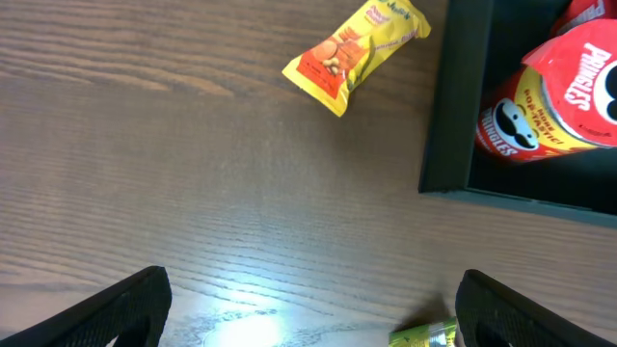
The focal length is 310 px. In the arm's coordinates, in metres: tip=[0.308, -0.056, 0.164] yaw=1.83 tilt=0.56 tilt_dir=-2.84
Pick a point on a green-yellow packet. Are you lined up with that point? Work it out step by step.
Green-yellow packet: at (427, 333)
Going straight down, the gripper lands at: (315, 235)
Error right in the image ≈ 0.086 m
Error up in the image ≈ -0.070 m
Image right, in the arm's axes = (cos(yaw), sin(yaw)) = (cos(1.83), sin(1.83)) = (-0.256, 0.967)
Image up, in the arm's axes = (-sin(yaw), cos(yaw)) = (-0.967, -0.256)
Move = error right × image right + error up × image up = 0.086 × (-0.256, 0.967) + (-0.070) × (-0.967, -0.256) = (0.046, 0.101) m
New position = tip + move = (0.308, -0.056) + (0.046, 0.101) = (0.354, 0.045) m
Distance to move = √(0.046² + 0.101²) = 0.111 m
Lined up (within 0.02 m)? 0.111 ≥ 0.02, so no
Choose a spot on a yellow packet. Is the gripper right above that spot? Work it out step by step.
Yellow packet: at (333, 67)
Going straight down, the gripper lands at: (315, 235)
Error right in the image ≈ 0.014 m
Error up in the image ≈ 0.135 m
Image right, in the arm's axes = (cos(yaw), sin(yaw)) = (cos(1.83), sin(1.83)) = (-0.256, 0.967)
Image up, in the arm's axes = (-sin(yaw), cos(yaw)) = (-0.967, -0.256)
Move = error right × image right + error up × image up = 0.014 × (-0.256, 0.967) + 0.135 × (-0.967, -0.256) = (-0.134, -0.021) m
New position = tip + move = (0.308, -0.056) + (-0.134, -0.021) = (0.174, -0.077) m
Distance to move = √((-0.134)² + (-0.021)²) = 0.136 m
Lined up (within 0.02 m)? 0.136 ≥ 0.02, so no
